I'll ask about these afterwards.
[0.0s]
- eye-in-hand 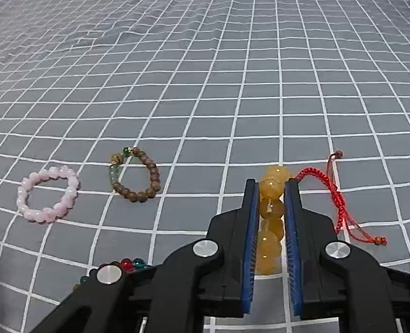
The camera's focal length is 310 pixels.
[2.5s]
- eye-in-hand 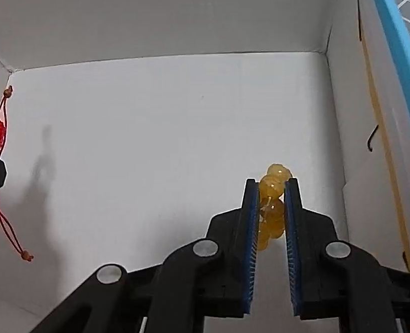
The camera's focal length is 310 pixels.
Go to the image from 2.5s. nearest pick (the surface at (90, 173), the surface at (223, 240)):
surface at (223, 240)
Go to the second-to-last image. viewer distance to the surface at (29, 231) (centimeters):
25
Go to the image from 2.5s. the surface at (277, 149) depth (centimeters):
20
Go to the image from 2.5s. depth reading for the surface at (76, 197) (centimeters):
22
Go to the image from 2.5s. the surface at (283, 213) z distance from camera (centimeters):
11
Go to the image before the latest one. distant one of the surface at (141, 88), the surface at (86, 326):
surface at (141, 88)
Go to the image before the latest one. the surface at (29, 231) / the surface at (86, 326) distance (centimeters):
24
